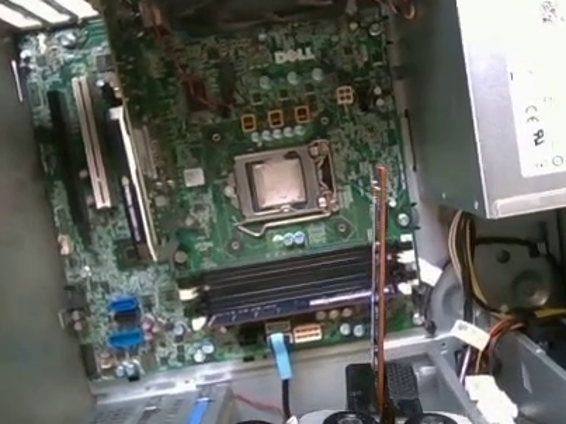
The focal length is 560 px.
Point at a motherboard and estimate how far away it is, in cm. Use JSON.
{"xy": [209, 160], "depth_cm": 38.1}
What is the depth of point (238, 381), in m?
0.413
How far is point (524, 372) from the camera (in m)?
0.348
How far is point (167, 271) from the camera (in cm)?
38.6
